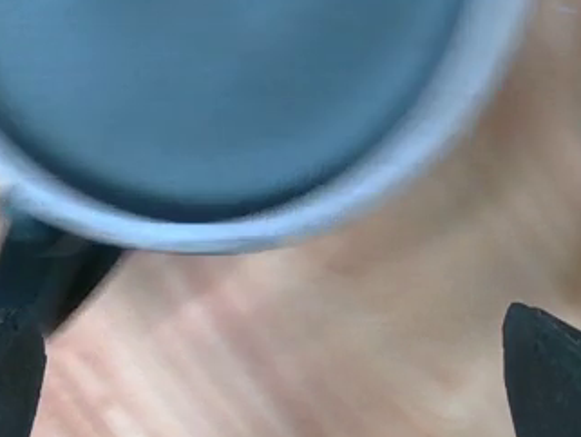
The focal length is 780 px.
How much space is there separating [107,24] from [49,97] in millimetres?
15

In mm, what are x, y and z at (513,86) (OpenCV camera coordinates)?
(64, -38, 225)

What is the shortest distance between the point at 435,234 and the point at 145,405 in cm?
10.7

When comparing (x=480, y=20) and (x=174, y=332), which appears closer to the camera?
(x=480, y=20)

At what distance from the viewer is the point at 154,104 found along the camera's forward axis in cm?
12.6

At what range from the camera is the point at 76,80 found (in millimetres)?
127

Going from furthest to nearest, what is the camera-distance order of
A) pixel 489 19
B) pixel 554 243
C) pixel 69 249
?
1. pixel 554 243
2. pixel 69 249
3. pixel 489 19

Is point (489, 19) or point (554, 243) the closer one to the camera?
point (489, 19)

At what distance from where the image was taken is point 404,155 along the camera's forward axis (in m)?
0.121

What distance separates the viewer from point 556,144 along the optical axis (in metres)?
0.227

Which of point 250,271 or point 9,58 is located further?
point 250,271

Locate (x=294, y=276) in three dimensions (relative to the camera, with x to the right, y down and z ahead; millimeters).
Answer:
(1, 18, 239)

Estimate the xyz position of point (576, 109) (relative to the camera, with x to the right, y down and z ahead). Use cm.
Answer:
(8.2, -3.1, 22.5)

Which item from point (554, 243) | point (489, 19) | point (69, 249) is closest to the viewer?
point (489, 19)

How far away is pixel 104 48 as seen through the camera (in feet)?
0.413

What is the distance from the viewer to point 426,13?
0.388 ft

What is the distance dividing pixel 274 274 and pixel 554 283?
84 mm

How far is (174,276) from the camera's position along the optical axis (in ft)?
0.794

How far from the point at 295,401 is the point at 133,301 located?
0.060 meters

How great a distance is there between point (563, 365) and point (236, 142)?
61 mm

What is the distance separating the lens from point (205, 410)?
24.8cm

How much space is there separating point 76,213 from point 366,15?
0.056 metres

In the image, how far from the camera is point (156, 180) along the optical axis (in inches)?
4.99
